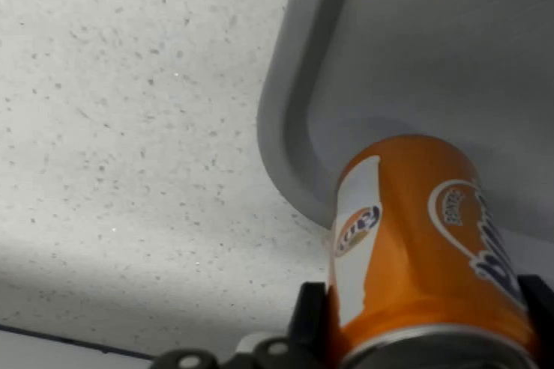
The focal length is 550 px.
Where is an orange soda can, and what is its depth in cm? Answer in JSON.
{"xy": [431, 337], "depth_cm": 12.9}
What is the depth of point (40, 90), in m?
0.240
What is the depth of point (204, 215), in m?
0.284
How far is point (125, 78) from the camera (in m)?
0.235
